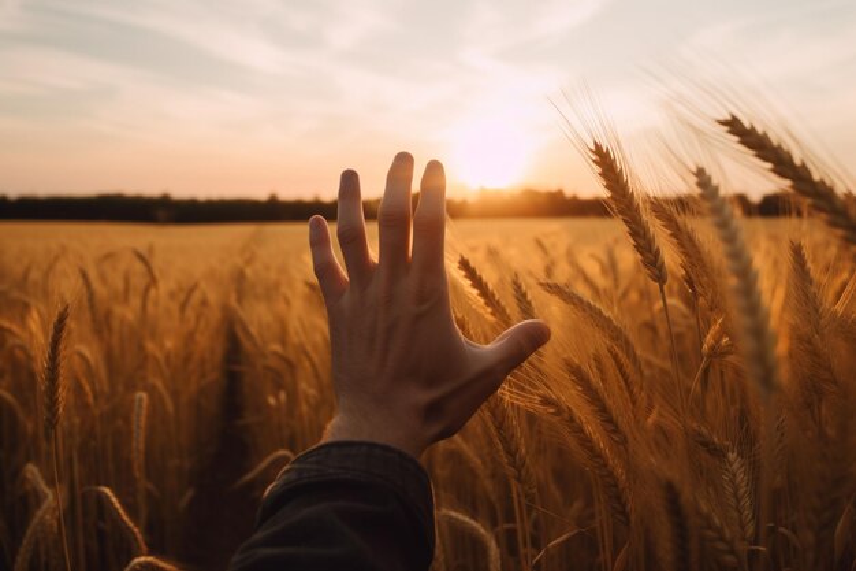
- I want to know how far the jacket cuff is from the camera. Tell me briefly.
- Roughly 57.7cm from the viewpoint.
